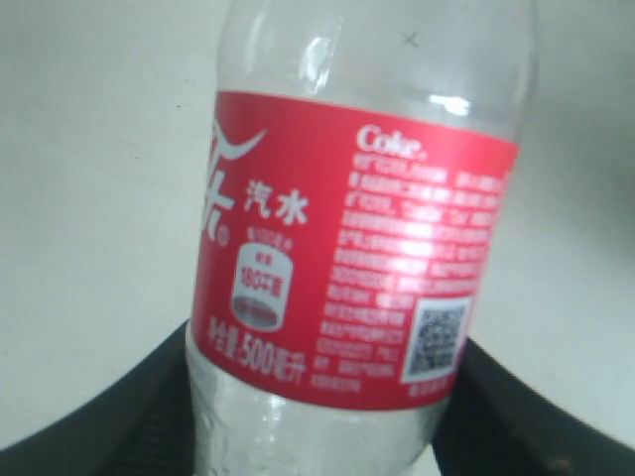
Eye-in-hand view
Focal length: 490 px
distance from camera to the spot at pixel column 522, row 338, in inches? around 10.0 in
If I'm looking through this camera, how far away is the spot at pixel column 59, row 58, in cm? around 25.2 cm
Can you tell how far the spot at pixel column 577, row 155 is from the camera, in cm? around 23.9 cm
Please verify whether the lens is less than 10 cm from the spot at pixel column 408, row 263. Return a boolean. true
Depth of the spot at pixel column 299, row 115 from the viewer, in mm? around 68 mm
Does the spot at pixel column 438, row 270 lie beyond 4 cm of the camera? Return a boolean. true
